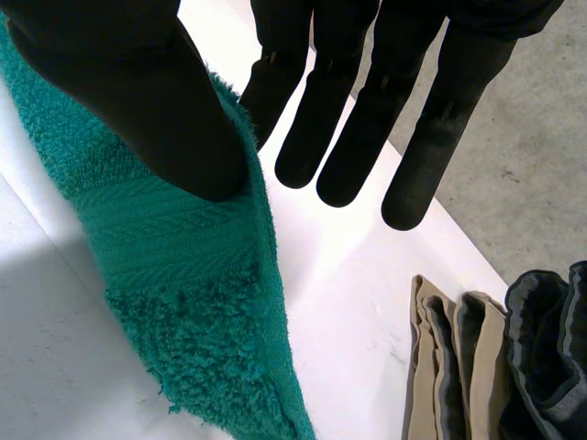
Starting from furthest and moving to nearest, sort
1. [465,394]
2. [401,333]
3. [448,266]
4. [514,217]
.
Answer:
[514,217] > [448,266] > [401,333] > [465,394]

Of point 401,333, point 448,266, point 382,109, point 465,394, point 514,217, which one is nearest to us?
point 382,109

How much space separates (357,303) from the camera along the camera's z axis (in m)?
0.284

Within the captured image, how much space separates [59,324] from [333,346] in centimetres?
16.2

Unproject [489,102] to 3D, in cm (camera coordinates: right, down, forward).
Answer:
(29.1, -16.8, 52.4)

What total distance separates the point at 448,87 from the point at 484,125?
0.496 m

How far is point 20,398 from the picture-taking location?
125mm

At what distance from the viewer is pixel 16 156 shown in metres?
0.166

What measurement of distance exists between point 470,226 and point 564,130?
187 millimetres

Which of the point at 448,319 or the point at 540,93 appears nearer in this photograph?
the point at 448,319

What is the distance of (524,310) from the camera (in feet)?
1.007

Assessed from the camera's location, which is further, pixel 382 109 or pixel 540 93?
pixel 540 93

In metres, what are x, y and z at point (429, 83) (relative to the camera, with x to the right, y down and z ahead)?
(0.214, -0.204, 0.551)

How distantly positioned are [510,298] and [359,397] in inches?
6.86

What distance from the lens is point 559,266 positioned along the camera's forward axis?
1.807 ft

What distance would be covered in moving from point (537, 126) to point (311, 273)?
17.39 inches

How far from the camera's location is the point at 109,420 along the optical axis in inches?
5.43

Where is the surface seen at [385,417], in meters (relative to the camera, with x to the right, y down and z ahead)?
(0.062, 0.131, 0.235)

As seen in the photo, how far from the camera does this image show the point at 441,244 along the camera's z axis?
490 mm

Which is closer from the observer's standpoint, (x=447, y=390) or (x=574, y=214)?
(x=447, y=390)

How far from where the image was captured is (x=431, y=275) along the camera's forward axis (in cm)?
40.7

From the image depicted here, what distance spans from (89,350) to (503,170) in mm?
581

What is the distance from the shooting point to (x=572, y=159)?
0.497 metres
